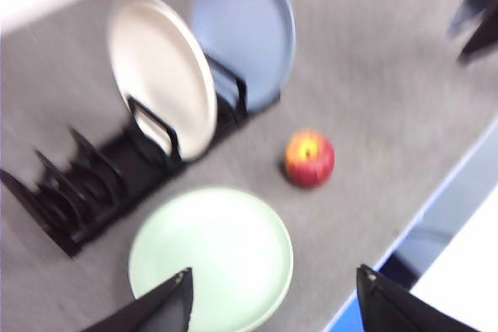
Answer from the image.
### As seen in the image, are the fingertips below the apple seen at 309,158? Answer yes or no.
Yes.

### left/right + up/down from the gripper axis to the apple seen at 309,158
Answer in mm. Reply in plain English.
The sideways and vertical offset from the gripper's axis to the apple seen at 309,158 is 46 mm to the right and 57 mm down.

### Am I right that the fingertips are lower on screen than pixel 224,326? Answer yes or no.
No.

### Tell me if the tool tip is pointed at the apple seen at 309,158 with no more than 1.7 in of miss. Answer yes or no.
no

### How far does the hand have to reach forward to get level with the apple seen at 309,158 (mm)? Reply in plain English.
Projected onto the approach axis, the distance from the fingertips to the apple seen at 309,158 comes to 398 mm.

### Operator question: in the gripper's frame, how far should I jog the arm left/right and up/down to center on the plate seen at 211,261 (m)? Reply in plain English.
The in-plane displacement from the gripper axis to the plate seen at 211,261 amounts to 0.083 m to the left and 0.175 m down.

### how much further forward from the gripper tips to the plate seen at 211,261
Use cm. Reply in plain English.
The gripper's remaining advance to be level with the plate seen at 211,261 is 32.4 cm.

